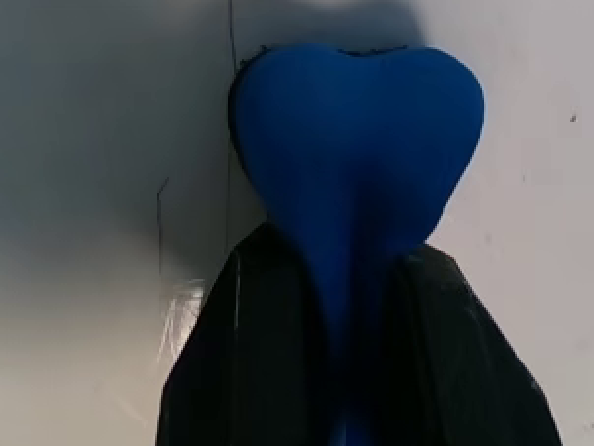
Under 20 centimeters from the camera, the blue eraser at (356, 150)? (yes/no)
yes
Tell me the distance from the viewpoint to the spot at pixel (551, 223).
14.8 centimeters
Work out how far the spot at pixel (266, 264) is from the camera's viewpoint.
10.5 centimeters
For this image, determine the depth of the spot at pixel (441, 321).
9.7 centimeters
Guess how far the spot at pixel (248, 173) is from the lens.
10.9 centimeters
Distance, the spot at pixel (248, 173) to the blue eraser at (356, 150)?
1.5 centimeters
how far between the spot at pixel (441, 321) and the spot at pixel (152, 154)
5.2 centimeters
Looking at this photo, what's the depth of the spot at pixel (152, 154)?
12.0 centimeters
